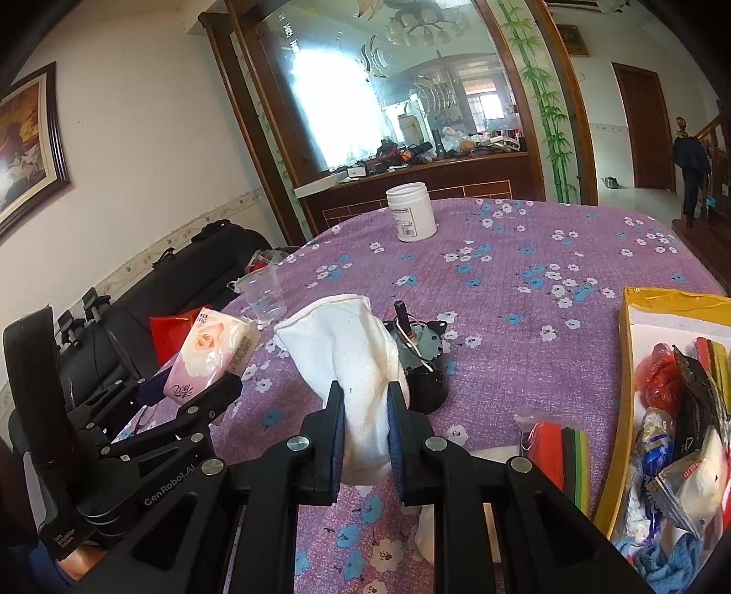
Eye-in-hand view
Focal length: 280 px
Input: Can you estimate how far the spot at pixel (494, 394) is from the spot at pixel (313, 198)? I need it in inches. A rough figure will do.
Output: 58 inches
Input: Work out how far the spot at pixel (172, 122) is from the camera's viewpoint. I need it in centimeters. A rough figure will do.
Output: 111 centimeters
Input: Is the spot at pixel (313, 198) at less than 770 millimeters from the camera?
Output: nope
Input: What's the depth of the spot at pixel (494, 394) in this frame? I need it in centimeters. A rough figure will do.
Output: 21 centimeters
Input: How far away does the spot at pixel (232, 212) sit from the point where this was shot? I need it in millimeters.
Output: 1606 millimeters
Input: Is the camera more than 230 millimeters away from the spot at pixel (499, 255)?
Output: yep
